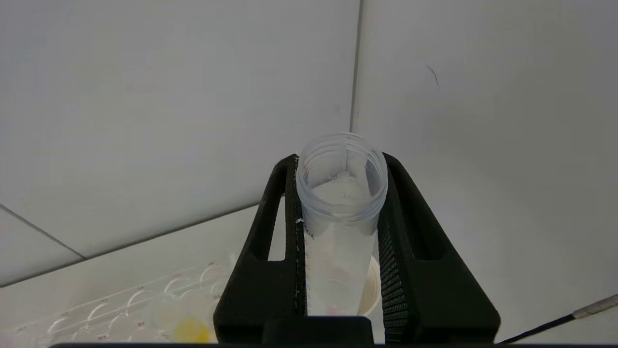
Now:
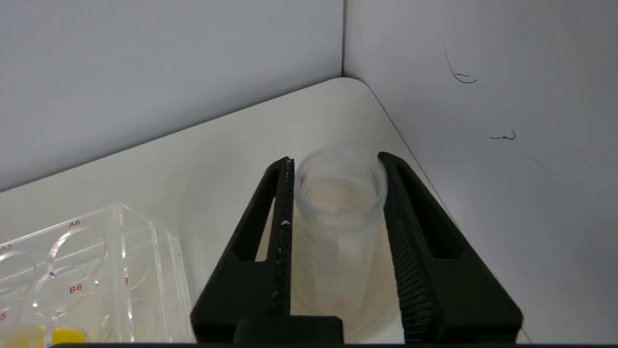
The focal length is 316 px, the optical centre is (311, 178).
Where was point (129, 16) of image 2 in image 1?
[237, 153]
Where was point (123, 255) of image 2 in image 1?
hidden
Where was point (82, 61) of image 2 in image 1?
[207, 174]
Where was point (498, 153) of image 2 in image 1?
hidden
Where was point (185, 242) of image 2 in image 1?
hidden
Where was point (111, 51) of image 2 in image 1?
[222, 169]
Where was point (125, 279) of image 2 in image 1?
hidden
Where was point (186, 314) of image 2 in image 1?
hidden
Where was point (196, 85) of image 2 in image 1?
[260, 183]
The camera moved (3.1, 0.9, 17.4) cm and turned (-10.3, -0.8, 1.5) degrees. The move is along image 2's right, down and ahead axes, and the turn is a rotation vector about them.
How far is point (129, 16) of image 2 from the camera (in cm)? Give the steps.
Same point in image 1: (237, 153)
Lens distortion: small
Without the rotation = (237, 153) rotated by (10.3, 0.8, -1.5) degrees = (238, 97)
Parallax in x = 238 − 129 = 109 px
Pixels from centre = 238 − 311 = -73 px
Depth = (focal length × move right − pixels from centre × move ahead) ÷ parallax = (316 × 3.1 − (-73) × 17.4) ÷ 109 = (979.6 − (-1270.2)) ÷ 109 = 2249.8 ÷ 109 = 20.6 cm
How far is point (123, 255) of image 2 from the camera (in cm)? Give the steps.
Same point in image 1: hidden, so can't triangulate
Depth ≈ 16.7 cm
